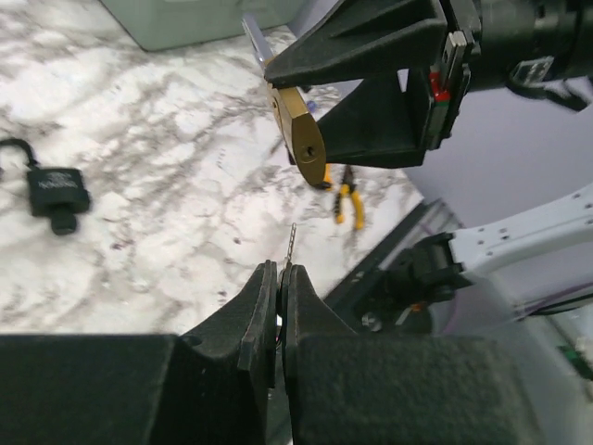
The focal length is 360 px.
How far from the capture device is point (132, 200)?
448mm

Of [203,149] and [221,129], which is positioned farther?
[221,129]

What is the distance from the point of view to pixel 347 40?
0.559 ft

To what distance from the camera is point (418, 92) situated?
205mm

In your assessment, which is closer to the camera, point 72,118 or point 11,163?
point 11,163

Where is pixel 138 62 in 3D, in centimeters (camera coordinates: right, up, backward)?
(-24.5, 25.0, -54.8)

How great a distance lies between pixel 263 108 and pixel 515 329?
676 millimetres

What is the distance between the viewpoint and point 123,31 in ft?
1.836

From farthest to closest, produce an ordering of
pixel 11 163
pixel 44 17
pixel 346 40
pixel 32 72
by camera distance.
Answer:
pixel 44 17 > pixel 32 72 > pixel 11 163 > pixel 346 40

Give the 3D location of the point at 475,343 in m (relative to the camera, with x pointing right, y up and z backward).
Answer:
(0.016, -0.011, -0.033)

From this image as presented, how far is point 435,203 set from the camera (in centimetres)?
80.5

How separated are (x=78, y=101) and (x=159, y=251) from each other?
0.753ft

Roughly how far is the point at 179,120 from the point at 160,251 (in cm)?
21.4

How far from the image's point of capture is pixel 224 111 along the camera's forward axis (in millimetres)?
597

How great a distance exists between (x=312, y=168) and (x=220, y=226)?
0.326m

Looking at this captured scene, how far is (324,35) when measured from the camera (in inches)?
6.79

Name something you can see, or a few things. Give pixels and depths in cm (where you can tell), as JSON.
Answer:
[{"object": "brass padlock", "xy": [298, 139], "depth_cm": 17.4}, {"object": "thin key", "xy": [291, 243]}]

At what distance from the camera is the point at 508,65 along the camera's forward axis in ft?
0.626
